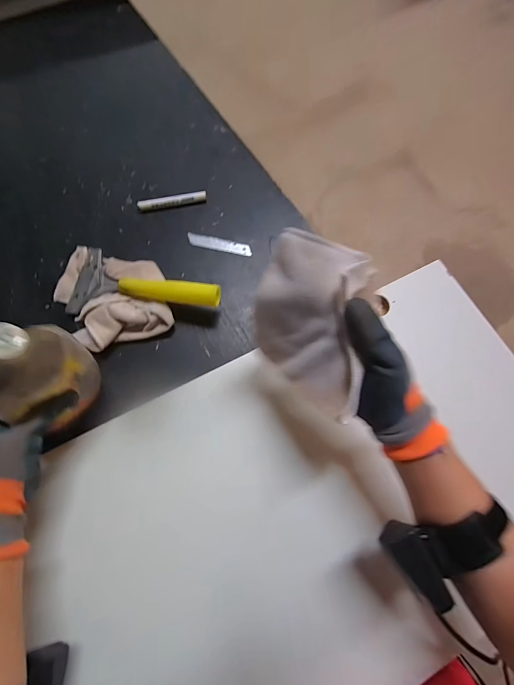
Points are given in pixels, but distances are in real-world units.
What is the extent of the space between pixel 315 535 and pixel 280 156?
1679 mm

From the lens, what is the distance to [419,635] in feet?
1.142

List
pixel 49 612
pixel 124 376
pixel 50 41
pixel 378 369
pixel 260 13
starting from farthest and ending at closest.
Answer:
pixel 260 13
pixel 50 41
pixel 124 376
pixel 49 612
pixel 378 369

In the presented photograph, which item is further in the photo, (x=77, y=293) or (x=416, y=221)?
(x=416, y=221)

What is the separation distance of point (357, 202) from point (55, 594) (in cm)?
157.5

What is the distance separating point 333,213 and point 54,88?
44.73 inches

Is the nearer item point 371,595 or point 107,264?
point 371,595

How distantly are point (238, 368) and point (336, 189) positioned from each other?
1364 mm

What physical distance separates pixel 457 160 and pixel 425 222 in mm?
365

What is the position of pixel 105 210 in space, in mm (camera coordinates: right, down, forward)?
(-248, -217, 533)

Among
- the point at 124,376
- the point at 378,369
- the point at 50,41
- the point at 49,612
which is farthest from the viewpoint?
the point at 50,41

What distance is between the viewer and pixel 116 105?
60.6cm

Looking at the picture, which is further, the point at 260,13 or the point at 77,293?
the point at 260,13

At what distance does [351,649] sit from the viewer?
0.340 metres

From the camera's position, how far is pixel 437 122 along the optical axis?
1459mm

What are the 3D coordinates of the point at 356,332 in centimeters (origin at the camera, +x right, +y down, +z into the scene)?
(8.5, -0.8, 27.7)

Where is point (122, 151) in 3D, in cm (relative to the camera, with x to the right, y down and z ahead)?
(-23.7, -33.6, 57.0)

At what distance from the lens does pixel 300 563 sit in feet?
1.216

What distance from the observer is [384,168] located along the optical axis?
1.439m

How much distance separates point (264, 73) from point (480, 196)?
1.117m

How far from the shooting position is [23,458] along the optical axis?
29.8 cm

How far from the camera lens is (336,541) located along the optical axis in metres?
0.377

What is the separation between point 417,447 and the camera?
0.300 meters
